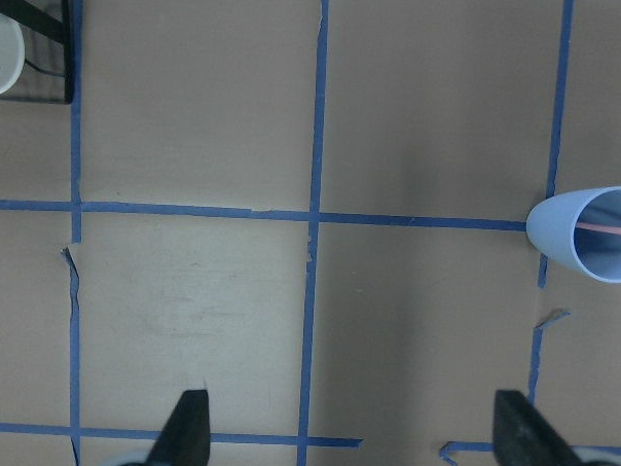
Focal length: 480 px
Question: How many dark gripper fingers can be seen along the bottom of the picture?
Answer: Two

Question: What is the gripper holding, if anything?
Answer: The gripper is not holding anything.

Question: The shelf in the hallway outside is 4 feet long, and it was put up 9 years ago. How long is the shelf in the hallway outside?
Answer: The shelf in the hallway outside is 4 feet long.

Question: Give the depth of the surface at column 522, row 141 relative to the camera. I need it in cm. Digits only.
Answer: 48.0

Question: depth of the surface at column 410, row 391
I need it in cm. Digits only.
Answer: 50.2

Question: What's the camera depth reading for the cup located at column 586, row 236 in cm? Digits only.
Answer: 47.8

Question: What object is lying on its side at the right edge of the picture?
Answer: A pale blue cup

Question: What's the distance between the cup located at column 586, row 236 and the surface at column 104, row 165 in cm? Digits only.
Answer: 48.8

